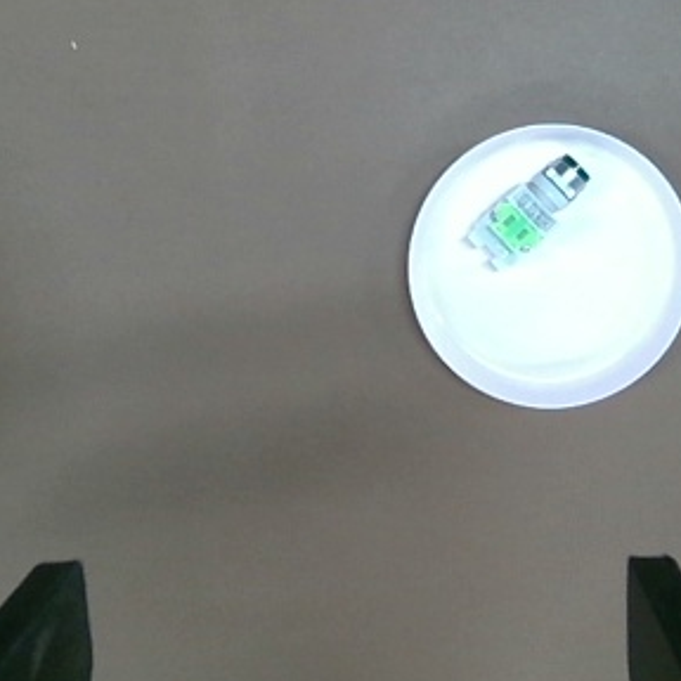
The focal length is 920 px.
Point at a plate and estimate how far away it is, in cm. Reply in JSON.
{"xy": [563, 327], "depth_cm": 60.6}
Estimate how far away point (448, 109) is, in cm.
59.8
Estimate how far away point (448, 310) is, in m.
0.604
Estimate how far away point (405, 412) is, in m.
0.615
